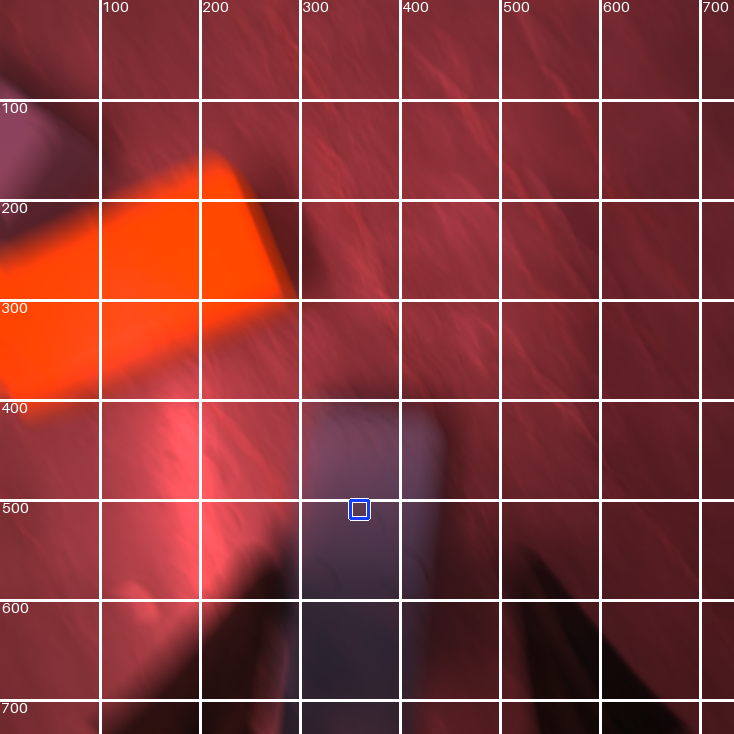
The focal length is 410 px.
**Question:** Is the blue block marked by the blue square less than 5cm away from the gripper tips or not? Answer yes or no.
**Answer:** Yes

